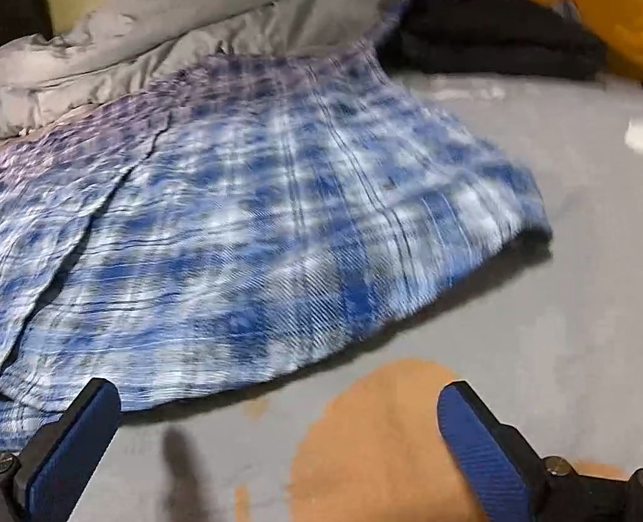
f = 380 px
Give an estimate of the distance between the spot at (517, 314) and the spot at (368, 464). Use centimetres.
The actual distance between the spot at (517, 314) and the spot at (368, 464) is close to 8.5 centimetres.
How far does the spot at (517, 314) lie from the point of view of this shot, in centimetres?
The range from the camera to the spot at (517, 314) is 14.3 centimetres.
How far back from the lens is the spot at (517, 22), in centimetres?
The distance from the camera to the spot at (517, 22) is 37.3 centimetres.
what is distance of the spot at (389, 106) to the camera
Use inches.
From the viewpoint of this photo, the spot at (389, 106) is 13.1 inches away.
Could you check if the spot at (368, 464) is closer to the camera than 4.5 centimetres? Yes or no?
no
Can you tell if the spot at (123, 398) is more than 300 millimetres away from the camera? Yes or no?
no
